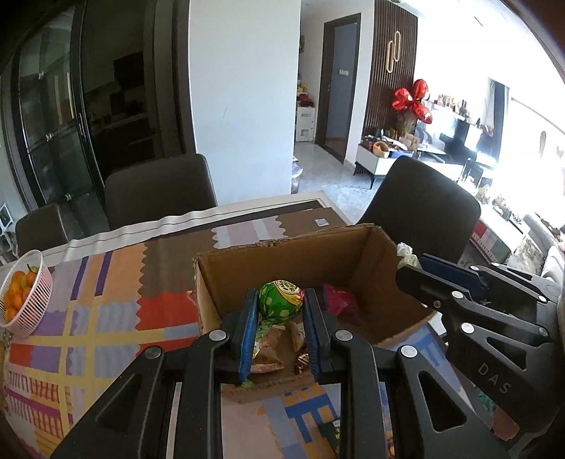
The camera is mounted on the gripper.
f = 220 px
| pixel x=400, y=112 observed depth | 1917mm |
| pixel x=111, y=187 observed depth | 514mm |
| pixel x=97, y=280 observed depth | 354mm |
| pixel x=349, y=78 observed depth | 2333mm |
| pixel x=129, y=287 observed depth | 353mm |
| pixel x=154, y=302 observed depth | 336mm |
